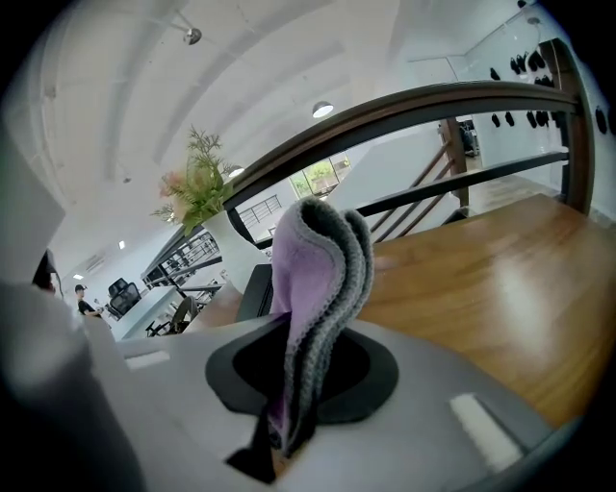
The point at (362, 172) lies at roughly 60 inches from the camera.
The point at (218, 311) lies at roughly 12 inches from the camera.
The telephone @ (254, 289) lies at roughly 7 inches from the camera.
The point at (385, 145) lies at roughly 57 inches from the camera.
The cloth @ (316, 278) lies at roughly 3 inches from the camera.
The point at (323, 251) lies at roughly 3 inches from the camera.
